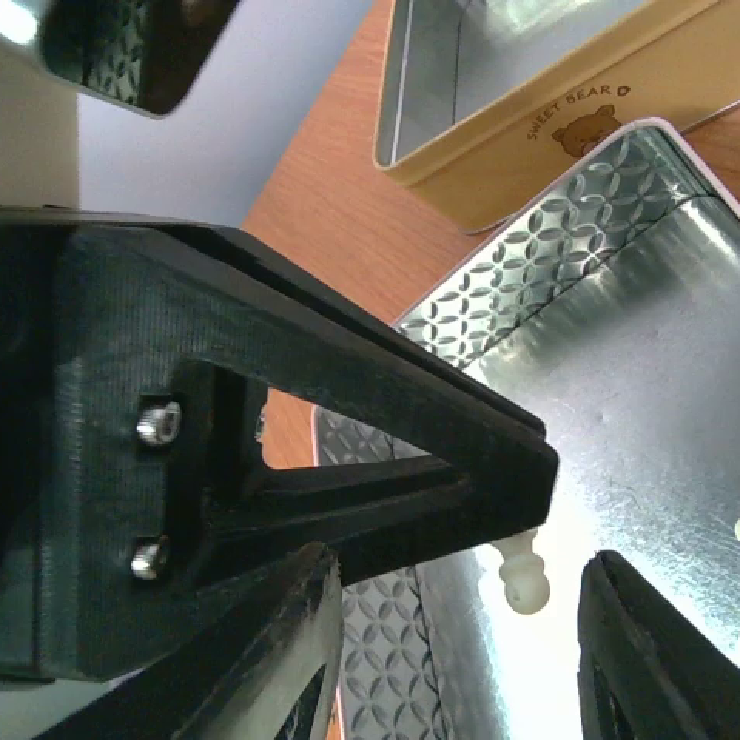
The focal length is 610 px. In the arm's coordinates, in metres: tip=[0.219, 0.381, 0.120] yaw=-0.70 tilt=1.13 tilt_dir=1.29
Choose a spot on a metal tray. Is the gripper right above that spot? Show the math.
Metal tray: pixel (702, 396)
Where the gripper would land: (719, 619)
Gap right in the image: about 0.008 m (measured in the arm's xy plane; from this camera angle, the point appears left of the landing spot)
Gap up in the image: about 0.065 m
Image right, in the arm's axes = (cos(yaw), sin(yaw)) = (cos(-0.70), sin(-0.70)) = (0.765, -0.644)
Image up, in the arm's axes = (-sin(yaw), cos(yaw)) = (0.644, 0.765)
Move = gap right * image right + gap up * image up = 0.008 * (0.765, -0.644) + 0.065 * (0.644, 0.765) = (0.048, 0.045) m
New position = tip + move = (0.219, 0.381) + (0.048, 0.045) = (0.267, 0.426) m
Distance to move = sqrt(0.048^2 + 0.045^2) = 0.066 m
Lined up (within 0.02 m)? 0.066 >= 0.02, so no
